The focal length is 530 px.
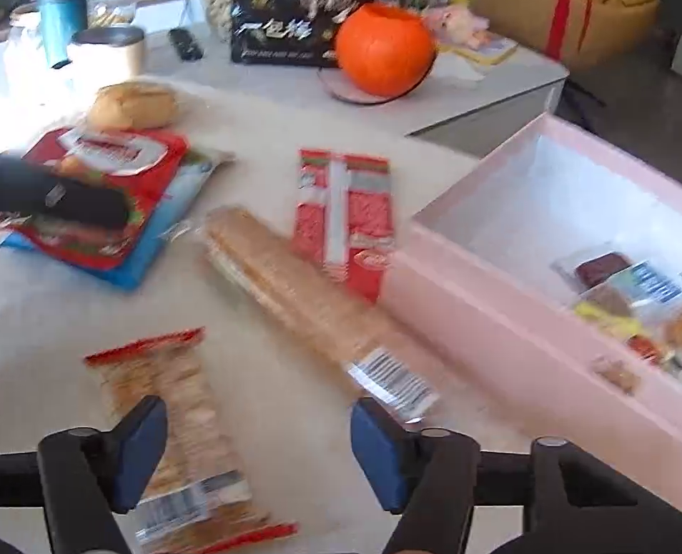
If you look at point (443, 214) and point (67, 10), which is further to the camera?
point (67, 10)

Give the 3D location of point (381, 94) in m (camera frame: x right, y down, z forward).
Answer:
(0.065, -0.267, 0.753)

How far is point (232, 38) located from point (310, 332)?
0.72 m

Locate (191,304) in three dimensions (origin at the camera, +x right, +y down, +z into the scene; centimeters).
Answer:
(-7.3, 1.4, 25.4)

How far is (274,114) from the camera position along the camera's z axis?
420 millimetres

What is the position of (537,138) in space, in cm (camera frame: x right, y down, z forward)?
(14.4, -9.8, 35.8)

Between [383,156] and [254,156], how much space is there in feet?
0.32

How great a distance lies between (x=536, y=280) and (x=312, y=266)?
0.14 meters

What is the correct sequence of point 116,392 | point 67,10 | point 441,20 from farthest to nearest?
1. point 441,20
2. point 67,10
3. point 116,392

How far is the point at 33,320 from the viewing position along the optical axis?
0.23 meters

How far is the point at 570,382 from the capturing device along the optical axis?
19.5cm

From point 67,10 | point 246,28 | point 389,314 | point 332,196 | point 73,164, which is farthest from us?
point 246,28

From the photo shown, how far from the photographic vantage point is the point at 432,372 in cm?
20.2

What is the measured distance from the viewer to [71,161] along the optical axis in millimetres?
275

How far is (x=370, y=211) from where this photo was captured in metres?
0.32

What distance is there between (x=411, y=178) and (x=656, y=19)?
1772 mm

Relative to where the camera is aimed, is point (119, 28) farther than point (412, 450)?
Yes

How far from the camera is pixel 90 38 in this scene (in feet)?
1.63

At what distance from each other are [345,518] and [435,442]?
0.364 feet

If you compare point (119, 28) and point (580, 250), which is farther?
point (119, 28)

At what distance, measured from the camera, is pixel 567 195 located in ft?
1.16

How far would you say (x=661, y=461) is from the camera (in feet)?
0.59

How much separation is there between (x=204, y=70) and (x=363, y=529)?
77.0cm
